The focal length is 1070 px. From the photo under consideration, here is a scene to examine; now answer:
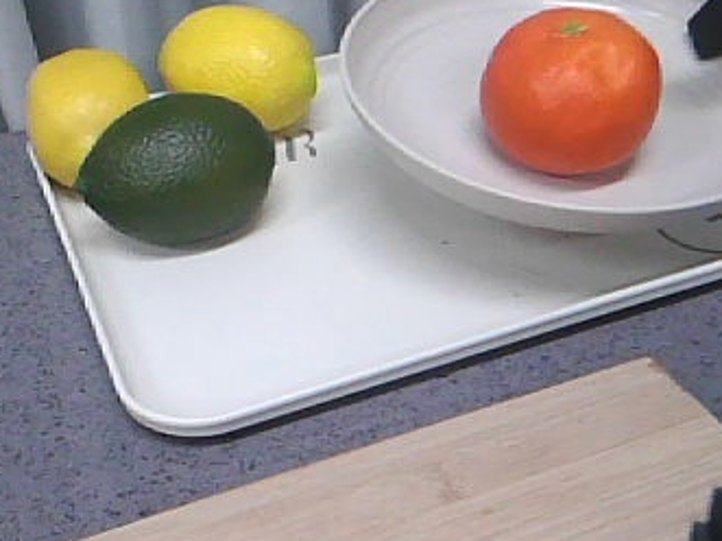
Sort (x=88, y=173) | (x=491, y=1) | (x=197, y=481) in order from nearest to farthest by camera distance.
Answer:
(x=197, y=481) → (x=88, y=173) → (x=491, y=1)

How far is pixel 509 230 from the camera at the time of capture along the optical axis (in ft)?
1.59

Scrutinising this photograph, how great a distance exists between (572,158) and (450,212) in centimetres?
6.8

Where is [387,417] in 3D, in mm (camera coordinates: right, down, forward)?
(10, 54, 394)

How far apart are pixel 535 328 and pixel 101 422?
0.553 ft

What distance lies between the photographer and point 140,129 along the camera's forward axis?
44.8 centimetres

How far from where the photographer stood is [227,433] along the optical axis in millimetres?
389

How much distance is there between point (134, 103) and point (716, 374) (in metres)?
0.28

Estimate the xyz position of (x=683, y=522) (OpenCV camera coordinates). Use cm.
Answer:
(9.9, 7.7, 33.2)

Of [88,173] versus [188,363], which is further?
[88,173]

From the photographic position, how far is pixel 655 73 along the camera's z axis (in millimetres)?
453

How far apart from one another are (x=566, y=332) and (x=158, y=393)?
0.535 feet

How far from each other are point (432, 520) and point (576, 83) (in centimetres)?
19.5

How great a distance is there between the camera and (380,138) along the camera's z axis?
0.44 m

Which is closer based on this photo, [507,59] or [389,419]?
[389,419]

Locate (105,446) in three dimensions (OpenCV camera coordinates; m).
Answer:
(-0.093, 0.064, 0.385)

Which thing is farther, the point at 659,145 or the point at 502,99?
the point at 659,145

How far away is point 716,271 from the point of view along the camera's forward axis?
44.0 centimetres

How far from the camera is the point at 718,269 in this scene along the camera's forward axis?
1.440ft

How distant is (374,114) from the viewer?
462mm

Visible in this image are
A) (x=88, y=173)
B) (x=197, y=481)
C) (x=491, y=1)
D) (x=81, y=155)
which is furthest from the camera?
(x=491, y=1)

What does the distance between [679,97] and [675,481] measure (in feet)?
0.74

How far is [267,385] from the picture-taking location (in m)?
0.40
